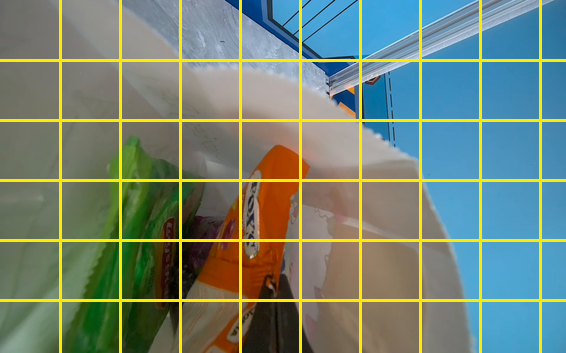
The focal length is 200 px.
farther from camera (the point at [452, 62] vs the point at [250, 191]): The point at [452, 62]
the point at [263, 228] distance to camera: 0.09 metres
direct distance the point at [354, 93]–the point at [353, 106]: 0.04 metres
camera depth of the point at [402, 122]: 0.53 metres
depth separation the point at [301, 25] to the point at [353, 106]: 0.16 metres
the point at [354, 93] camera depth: 0.63 metres
